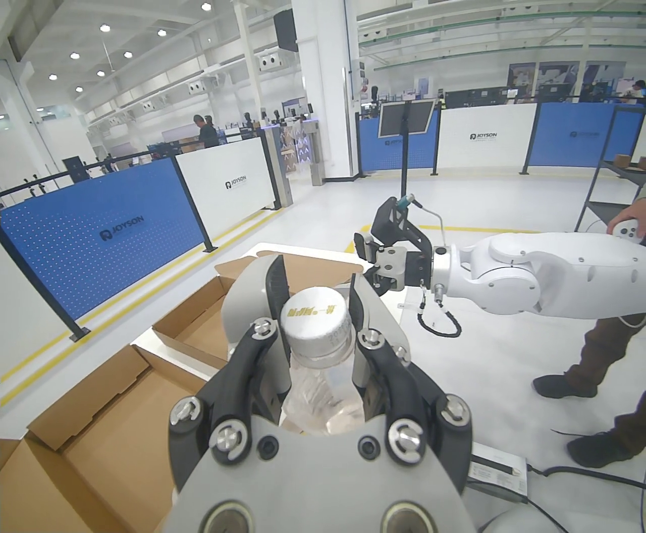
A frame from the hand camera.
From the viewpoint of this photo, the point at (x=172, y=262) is 2.6 m away.
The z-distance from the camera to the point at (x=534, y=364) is 1.1 m.
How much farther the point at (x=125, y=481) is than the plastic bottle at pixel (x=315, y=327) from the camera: 0.2 m.
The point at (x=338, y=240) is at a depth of 2.5 m.
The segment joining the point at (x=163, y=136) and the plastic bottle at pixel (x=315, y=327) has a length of 4.3 m.
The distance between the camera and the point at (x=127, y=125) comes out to 3.1 m.
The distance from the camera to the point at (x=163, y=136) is 3.2 m.
